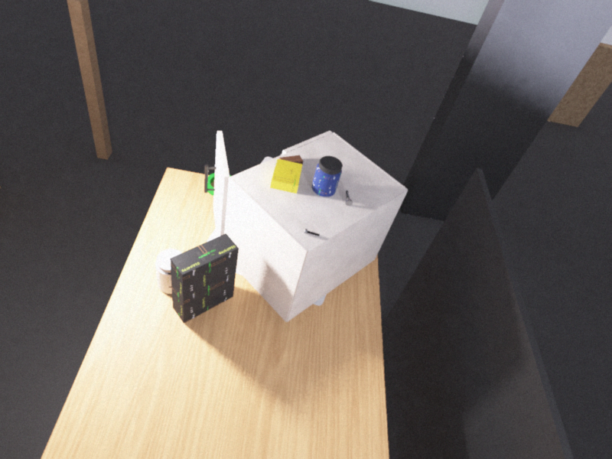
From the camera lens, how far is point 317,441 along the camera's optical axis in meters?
1.10

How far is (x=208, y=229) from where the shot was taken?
4.883 ft

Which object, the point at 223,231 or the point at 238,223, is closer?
the point at 238,223

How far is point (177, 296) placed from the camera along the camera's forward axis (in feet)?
3.89

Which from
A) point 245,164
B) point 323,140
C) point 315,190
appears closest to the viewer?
point 315,190

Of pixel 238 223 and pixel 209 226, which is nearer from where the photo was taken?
pixel 238 223

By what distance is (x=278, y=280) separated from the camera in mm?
1233

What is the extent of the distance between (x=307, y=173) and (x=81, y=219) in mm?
1586

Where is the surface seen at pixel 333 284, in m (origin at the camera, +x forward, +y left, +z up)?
(1.383, -0.083, -0.168)

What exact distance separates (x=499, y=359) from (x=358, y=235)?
510 millimetres

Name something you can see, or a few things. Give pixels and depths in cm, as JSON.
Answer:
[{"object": "box", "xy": [286, 176], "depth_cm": 119.7}, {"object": "jar", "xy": [327, 176], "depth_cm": 115.3}]

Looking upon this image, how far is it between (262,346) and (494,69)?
1702 mm

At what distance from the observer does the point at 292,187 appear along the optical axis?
118.6 centimetres

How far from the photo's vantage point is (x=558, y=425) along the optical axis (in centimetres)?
97.5

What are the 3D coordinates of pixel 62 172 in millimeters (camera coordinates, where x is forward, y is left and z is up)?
(2530, 1368, 320)

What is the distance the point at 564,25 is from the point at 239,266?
1.75 meters

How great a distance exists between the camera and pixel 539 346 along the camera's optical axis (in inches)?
92.03

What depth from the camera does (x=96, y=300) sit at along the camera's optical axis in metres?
2.05
